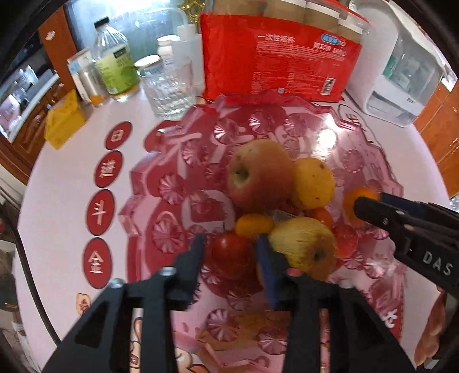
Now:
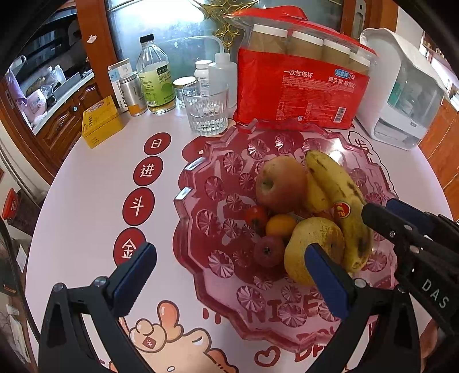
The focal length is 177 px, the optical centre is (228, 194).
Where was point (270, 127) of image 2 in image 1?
[242, 103]
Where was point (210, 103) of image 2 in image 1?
[174, 82]
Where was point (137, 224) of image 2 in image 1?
[100, 233]
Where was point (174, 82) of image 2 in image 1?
[135, 64]
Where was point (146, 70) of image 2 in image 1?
[103, 56]
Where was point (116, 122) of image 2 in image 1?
[78, 117]
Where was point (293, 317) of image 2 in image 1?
[275, 342]
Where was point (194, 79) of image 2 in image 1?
[156, 57]
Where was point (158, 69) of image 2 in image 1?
[115, 53]
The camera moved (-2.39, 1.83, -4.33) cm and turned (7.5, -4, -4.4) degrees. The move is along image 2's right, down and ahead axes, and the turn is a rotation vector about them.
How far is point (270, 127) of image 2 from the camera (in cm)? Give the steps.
Match in image 1: (242, 103)
Lens distortion: too large to triangulate
Estimated depth: about 23.0 cm
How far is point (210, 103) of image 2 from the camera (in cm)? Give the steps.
Match in image 1: (174, 82)
Lens distortion: too large to triangulate
Estimated depth: about 27.0 cm
